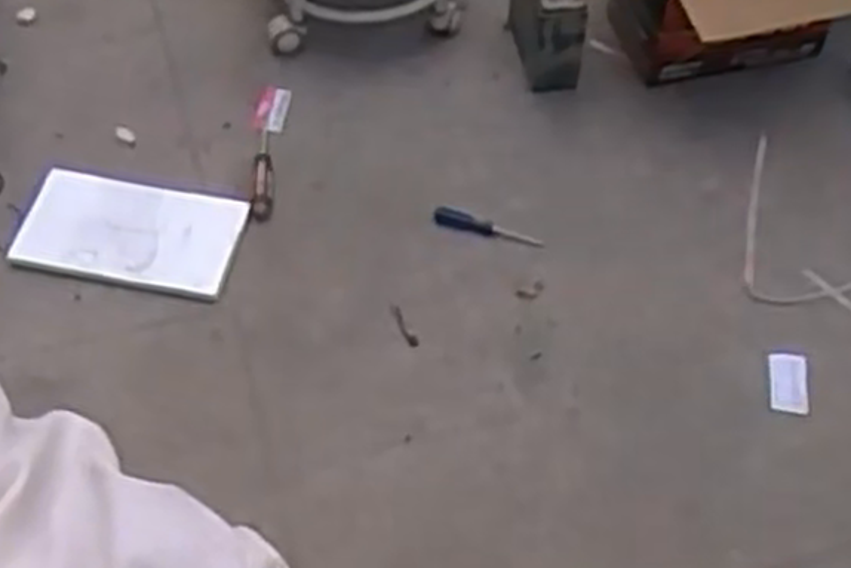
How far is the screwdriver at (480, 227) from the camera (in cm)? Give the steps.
Edges: (432, 212), (538, 247)
Physical size across the line of sight ≈ 16.6 cm
Apparent size = √((538 - 432)² + (247 - 212)²) = 112 px
Focal length ≈ 1190 px
Depth = focal length · physical size / apparent size = 1190 · 16.6 / 112 = 176.4 cm
